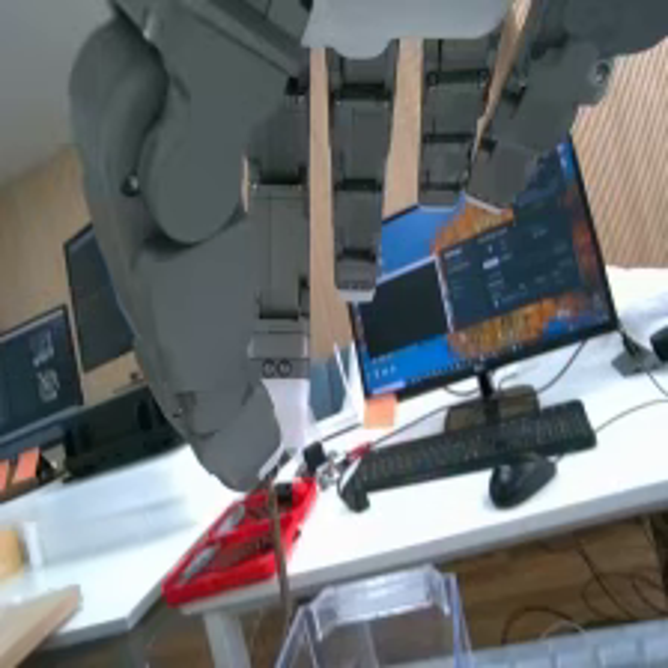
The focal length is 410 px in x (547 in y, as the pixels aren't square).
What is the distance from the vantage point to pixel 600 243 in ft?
7.071

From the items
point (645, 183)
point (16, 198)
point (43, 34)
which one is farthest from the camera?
point (16, 198)

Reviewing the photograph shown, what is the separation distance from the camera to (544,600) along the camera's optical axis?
1487 mm

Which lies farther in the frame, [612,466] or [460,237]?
[460,237]

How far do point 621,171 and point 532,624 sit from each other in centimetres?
175.2

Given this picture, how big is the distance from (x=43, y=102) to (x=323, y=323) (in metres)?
2.194

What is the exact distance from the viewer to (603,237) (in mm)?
2150

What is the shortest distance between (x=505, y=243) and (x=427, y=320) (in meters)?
0.209

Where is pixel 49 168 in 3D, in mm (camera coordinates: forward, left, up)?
(2941, 2101, 897)

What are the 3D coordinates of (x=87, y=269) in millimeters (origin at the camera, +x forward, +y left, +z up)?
(1282, 792, 149)

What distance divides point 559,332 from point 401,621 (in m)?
0.722

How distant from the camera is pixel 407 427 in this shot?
1033mm

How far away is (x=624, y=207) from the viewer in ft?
6.938

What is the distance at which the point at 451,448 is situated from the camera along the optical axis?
77.4cm

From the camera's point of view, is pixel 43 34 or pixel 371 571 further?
pixel 43 34

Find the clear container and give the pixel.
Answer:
[365,600]

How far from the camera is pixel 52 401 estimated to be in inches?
50.91

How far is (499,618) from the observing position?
4.901 ft
